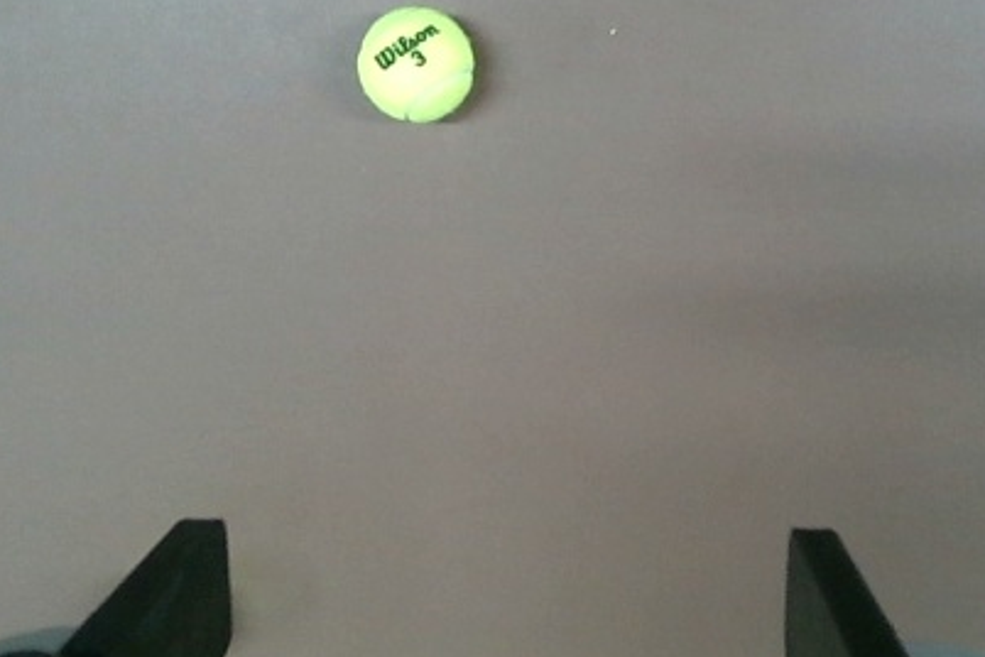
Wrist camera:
How broad is the ball? Answer: 7.0 cm.
How far back from the lens is the ball? Answer: 54.9 cm.
